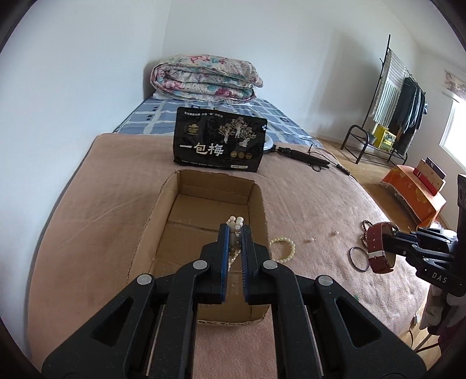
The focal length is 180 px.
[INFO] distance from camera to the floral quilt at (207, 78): 100.2 cm.
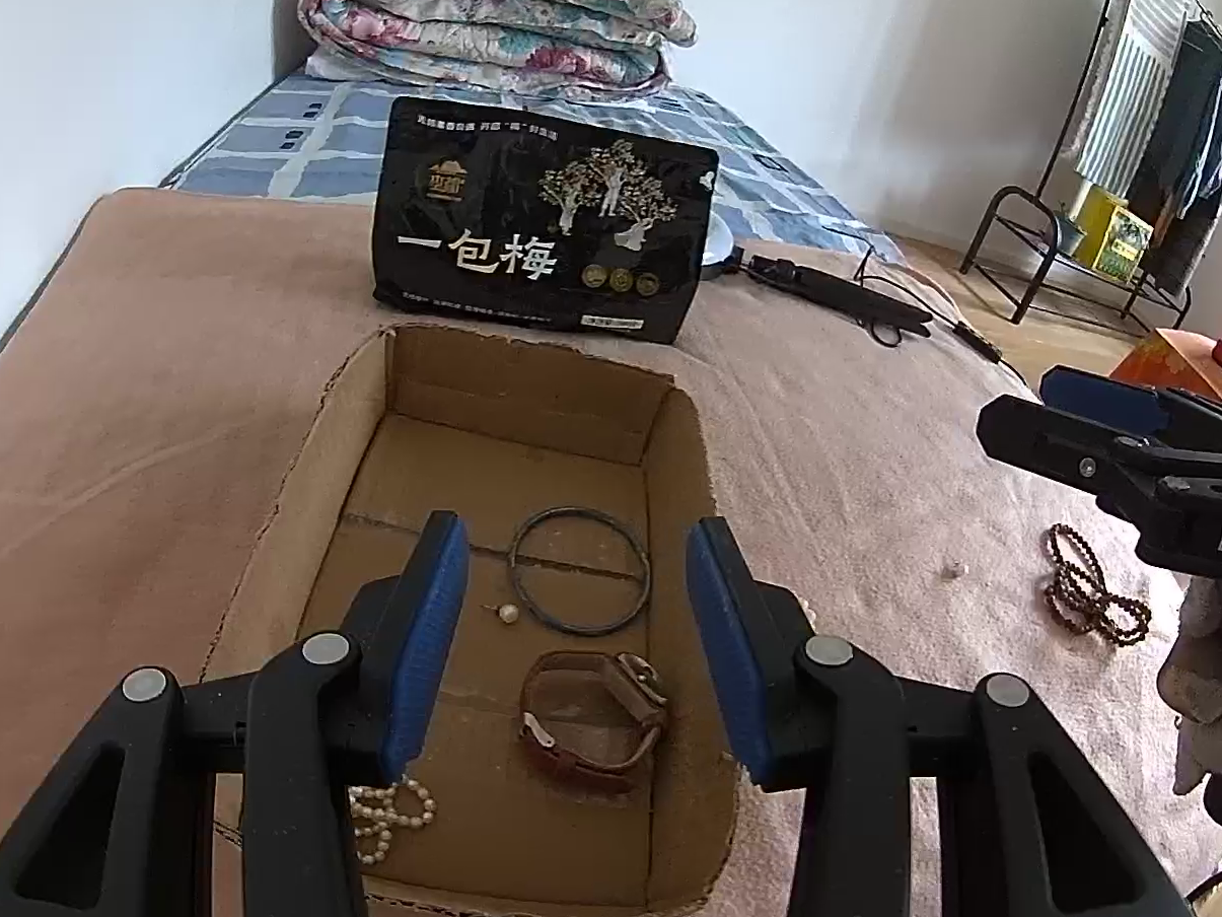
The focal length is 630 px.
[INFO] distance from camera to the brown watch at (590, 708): 23.5 cm.
